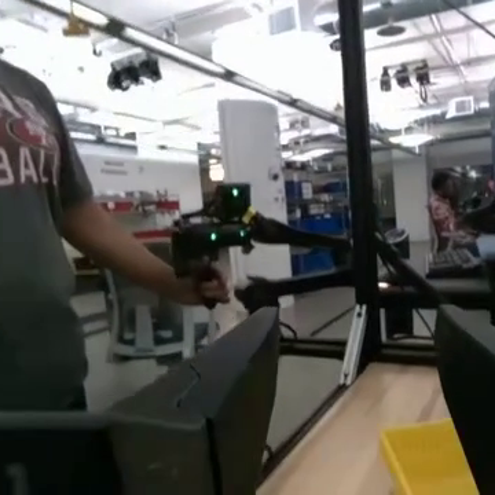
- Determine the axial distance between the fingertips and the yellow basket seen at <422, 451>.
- Estimated 9.7 inches.
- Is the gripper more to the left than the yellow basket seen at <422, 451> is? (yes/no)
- Yes
